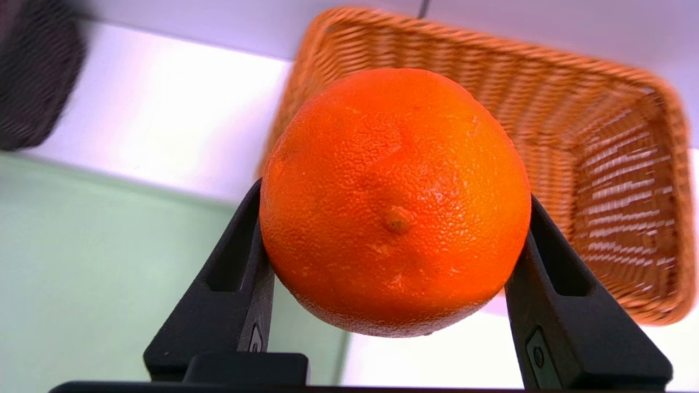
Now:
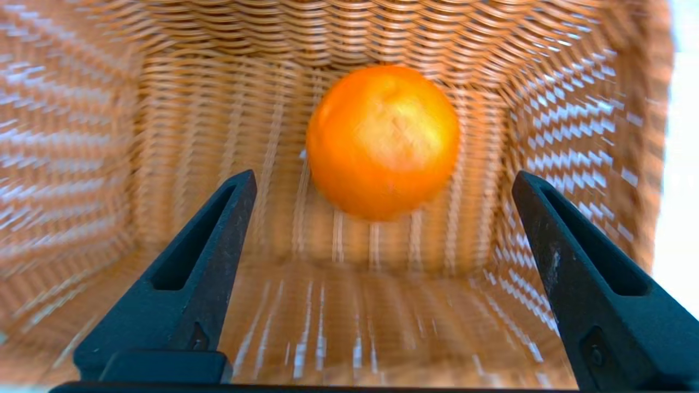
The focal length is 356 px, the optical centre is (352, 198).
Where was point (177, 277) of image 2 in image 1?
on the gripper
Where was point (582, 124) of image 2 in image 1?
[631, 167]
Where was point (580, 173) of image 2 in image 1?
[632, 195]
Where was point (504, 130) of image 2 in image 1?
[574, 175]
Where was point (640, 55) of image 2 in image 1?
[664, 124]
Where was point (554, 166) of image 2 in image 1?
[612, 196]
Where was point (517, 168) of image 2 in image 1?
[583, 203]
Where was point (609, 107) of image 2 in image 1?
[649, 153]
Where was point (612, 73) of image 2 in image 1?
[649, 135]
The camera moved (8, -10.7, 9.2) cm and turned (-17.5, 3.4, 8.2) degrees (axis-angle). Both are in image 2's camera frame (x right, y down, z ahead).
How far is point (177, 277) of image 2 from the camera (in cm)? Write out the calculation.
In image 1: it moves with the camera, so can't triangulate
Depth ≈ 8.3 cm
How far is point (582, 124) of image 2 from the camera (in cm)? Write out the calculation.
In image 1: (631, 167)
Lens distortion: small
With the camera's turn undone = (631, 167) rotated by (17.5, -3.4, -8.2) degrees = (607, 14)
Disparity in y = 14 - 124 = -110 px
Pixels from centre = 14 - 198 = -184 px
Depth = (focal length · move down - pixels from centre · move ahead) / disparity = (356 · (-10.7) - (-184) · 9.2) / (-110) = (-3809.2 - (-1692.8)) / (-110) = -2116.4 / (-110) = 19.2 cm
